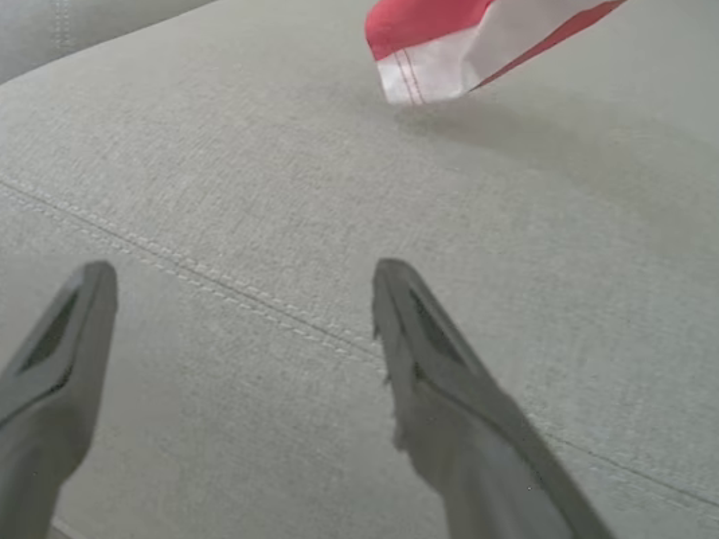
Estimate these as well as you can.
The point at (200, 535) to the point at (540, 293), how far (meters)?

0.207

Camera-to-point at (540, 293) range (meters)?

0.319

Depth ordering question: the point at (47, 133) in front of the point at (329, 51) relative to the camera?

yes

Quick check: how far is the point at (307, 293) from the point at (430, 218) (meters)?

0.079

Tell me how far into the scene the point at (307, 293) sits, measured from the camera. (in meters)

0.305

